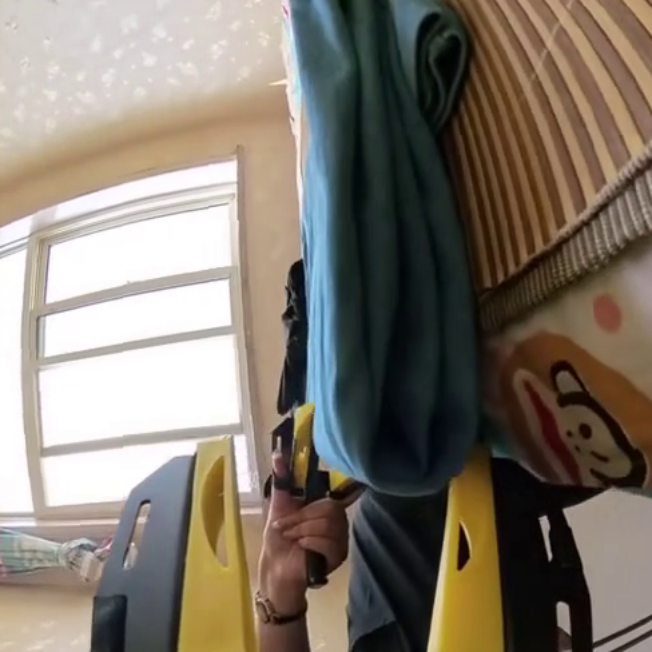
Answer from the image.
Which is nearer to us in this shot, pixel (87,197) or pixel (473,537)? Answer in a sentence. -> Pixel (87,197) and pixel (473,537) differ in depth, and the closer of them is pixel (473,537).
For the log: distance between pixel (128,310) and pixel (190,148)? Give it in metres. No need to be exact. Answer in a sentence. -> The estimated distance from pixel (190,148) to pixel (128,310) is 0.9 m.
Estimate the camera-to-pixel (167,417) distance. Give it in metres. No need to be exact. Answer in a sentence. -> From the lens, pixel (167,417) is about 1.9 m away.
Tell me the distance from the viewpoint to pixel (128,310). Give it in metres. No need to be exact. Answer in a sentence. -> In camera coordinates, pixel (128,310) has a depth of 2.0 m.
